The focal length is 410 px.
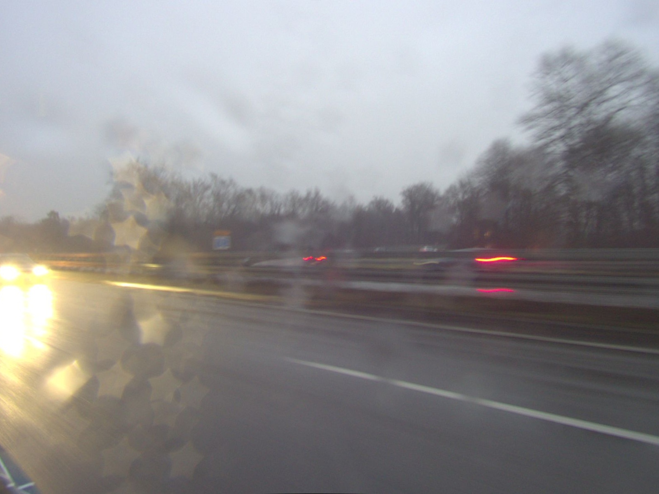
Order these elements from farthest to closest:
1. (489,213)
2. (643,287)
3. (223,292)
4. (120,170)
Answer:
1. (120,170)
2. (223,292)
3. (489,213)
4. (643,287)

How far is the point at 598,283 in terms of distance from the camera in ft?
26.1

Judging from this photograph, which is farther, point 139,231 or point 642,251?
point 139,231

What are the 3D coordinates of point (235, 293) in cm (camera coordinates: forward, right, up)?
(1345, -311, -149)

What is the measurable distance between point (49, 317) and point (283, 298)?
5823mm

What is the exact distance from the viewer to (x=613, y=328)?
718 cm

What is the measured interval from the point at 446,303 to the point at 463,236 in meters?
1.63

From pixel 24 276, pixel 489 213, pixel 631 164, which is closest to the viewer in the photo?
pixel 489 213

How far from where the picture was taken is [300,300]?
11510mm

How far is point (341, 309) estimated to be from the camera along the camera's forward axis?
1050cm

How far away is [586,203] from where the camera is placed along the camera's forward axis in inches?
1591

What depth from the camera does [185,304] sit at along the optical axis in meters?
11.6

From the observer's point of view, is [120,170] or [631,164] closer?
[631,164]

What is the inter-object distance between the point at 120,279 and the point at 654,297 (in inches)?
780

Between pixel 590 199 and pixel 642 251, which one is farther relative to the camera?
pixel 590 199

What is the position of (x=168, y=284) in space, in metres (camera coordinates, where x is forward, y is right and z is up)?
(16.42, -6.52, -1.48)

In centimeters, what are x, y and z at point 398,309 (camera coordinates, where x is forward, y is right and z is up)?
(966, 160, -143)

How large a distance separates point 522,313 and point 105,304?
1091 cm

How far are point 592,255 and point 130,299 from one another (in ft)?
41.1

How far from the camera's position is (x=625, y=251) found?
784cm

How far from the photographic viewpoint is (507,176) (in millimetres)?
57048

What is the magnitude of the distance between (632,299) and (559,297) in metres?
1.34

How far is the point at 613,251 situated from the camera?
26.2ft
